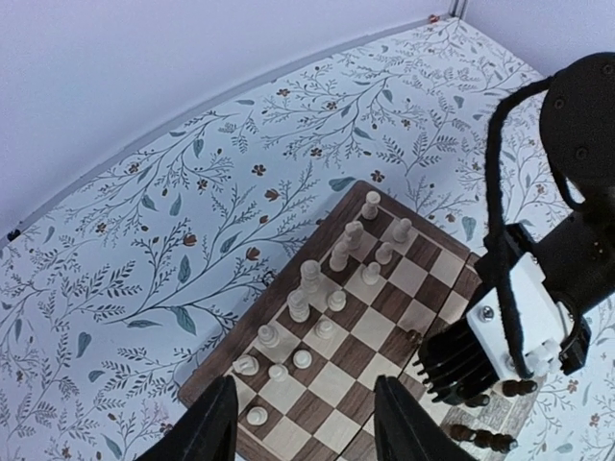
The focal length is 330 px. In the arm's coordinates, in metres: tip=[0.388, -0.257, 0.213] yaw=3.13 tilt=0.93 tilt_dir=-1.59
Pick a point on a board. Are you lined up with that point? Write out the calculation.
Board: at (321, 408)
Where the gripper would land if lowered straight down: (305, 388)
Error right in the picture ≈ 0.013 m
Error up in the picture ≈ -0.018 m
Picture right, in the arm's axes = (cos(yaw), sin(yaw)) = (cos(3.13), sin(3.13)) = (-1.000, 0.012)
Picture up, in the arm's axes = (-sin(yaw), cos(yaw)) = (-0.012, -1.000)
Move = error right × picture right + error up × picture up = 0.013 × (-1.000, 0.012) + (-0.018) × (-0.012, -1.000) = (-0.013, 0.018) m
Target = tip + move = (0.388, -0.257) + (-0.013, 0.018) = (0.375, -0.239) m
Length of the move = √((-0.013)² + 0.018²) = 0.022 m
Lined up (within 0.02 m)? 0.022 ≥ 0.02, so no
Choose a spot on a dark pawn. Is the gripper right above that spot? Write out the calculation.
Dark pawn: at (513, 388)
Where the gripper would land if lowered straight down: (305, 388)
Error right in the picture ≈ 0.188 m
Error up in the picture ≈ -0.021 m
Picture right, in the arm's axes = (cos(yaw), sin(yaw)) = (cos(3.13), sin(3.13)) = (-1.000, 0.012)
Picture up, in the arm's axes = (-sin(yaw), cos(yaw)) = (-0.012, -1.000)
Move = error right × picture right + error up × picture up = 0.188 × (-1.000, 0.012) + (-0.021) × (-0.012, -1.000) = (-0.188, 0.023) m
Target = tip + move = (0.388, -0.257) + (-0.188, 0.023) = (0.200, -0.234) m
Length of the move = √((-0.188)² + 0.023²) = 0.189 m
Lined up (within 0.02 m)? 0.189 ≥ 0.02, so no
